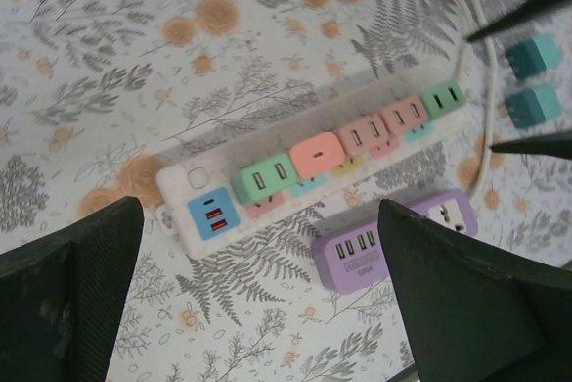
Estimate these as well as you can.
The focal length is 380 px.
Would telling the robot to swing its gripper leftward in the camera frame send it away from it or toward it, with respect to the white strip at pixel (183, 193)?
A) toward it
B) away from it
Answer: A
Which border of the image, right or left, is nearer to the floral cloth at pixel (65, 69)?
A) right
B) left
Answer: B
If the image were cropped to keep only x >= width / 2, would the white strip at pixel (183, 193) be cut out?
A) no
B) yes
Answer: B
